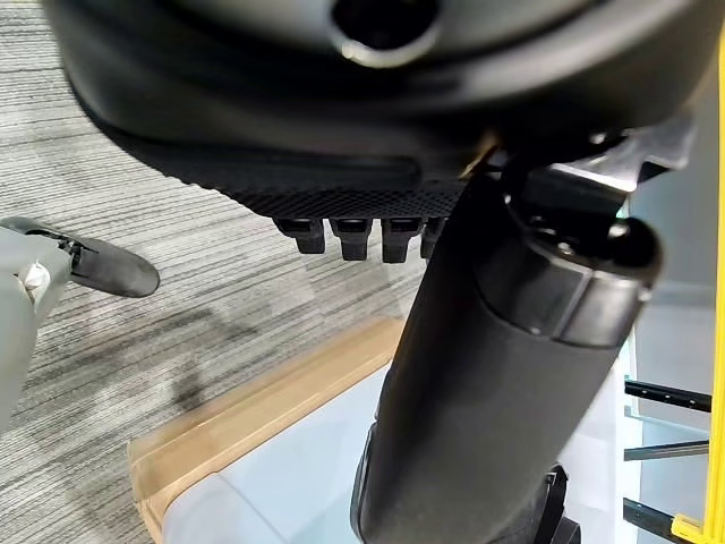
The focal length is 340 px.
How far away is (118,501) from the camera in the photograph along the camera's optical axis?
508 millimetres

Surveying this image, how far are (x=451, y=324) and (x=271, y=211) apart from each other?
0.06 m

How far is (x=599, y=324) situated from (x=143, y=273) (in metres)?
0.59

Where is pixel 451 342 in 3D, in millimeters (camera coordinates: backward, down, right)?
(-63, 11, 13)

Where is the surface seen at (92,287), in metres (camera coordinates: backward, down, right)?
(-0.474, 0.002, -0.404)

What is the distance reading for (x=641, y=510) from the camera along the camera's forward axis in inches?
25.89

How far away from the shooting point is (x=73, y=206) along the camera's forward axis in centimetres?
45.9

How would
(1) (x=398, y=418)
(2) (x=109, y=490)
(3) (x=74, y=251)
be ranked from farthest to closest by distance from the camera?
(2) (x=109, y=490), (3) (x=74, y=251), (1) (x=398, y=418)

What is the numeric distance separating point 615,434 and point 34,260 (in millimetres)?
670

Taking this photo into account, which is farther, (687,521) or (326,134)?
(687,521)

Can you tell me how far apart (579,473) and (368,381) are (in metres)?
0.32

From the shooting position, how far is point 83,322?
474 millimetres

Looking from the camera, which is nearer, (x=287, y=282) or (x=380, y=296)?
(x=287, y=282)

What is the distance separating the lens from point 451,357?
0.06 m

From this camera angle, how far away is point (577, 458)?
1.553ft

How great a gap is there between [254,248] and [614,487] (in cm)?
65.3

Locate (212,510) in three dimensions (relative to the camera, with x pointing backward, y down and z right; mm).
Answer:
(-351, 232, -175)

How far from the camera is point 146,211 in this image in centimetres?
50.9

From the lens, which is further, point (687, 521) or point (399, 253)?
point (687, 521)

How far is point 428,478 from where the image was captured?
0.07 m

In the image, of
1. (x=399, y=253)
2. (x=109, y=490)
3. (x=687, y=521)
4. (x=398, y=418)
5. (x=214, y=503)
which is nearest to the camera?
(x=398, y=418)

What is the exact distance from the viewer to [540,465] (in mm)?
71

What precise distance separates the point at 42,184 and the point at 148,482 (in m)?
0.41
